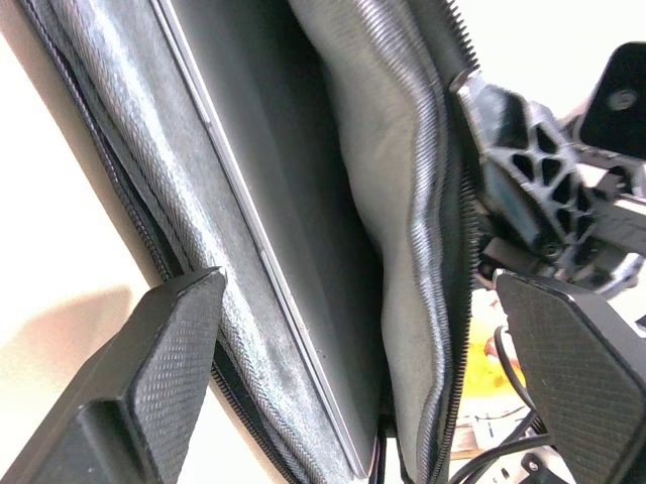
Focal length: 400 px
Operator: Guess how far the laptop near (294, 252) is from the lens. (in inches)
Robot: 5.5 in.
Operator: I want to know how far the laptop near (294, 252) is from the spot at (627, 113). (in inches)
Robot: 5.6 in.
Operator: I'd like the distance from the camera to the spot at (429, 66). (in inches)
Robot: 3.4 in.
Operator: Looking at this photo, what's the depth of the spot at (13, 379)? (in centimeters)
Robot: 7.6 cm.
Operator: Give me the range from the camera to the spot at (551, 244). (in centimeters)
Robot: 12.3 cm.
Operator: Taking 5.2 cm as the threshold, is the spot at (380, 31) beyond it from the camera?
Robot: Yes.
